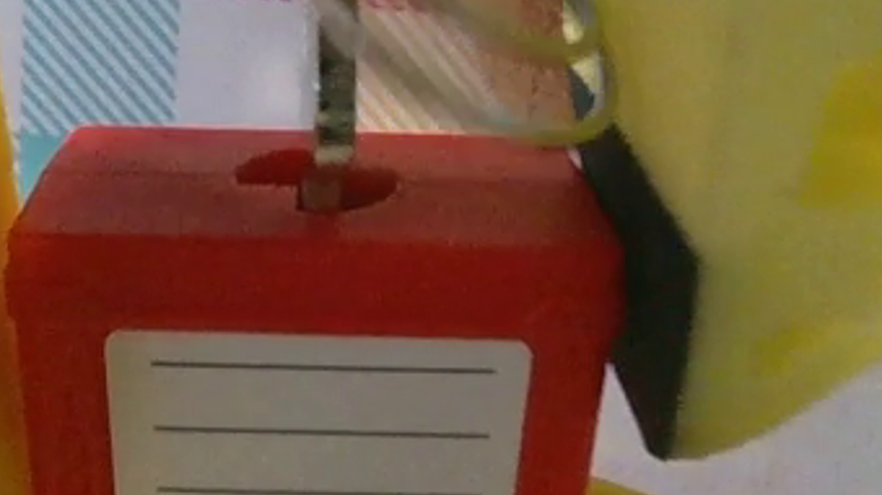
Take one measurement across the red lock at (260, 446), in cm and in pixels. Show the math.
Physical size ≈ 3.5 cm
Endpoints: (31, 442), (586, 453)
Apparent size = √((586 - 31)² + (453 - 442)²) = 555 px
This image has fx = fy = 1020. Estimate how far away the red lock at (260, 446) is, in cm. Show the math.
Distance from the camera = focal length × physical size / apparent size = 1020 × 3.5 / 555 = 6.4 cm
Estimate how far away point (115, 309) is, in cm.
6.1
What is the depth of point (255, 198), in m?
0.066
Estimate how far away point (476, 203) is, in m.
0.065
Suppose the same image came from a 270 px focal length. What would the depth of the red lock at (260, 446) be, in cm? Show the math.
Distance from the camera = focal length × physical size / apparent size = 270 × 3.5 / 555 = 1.7 cm
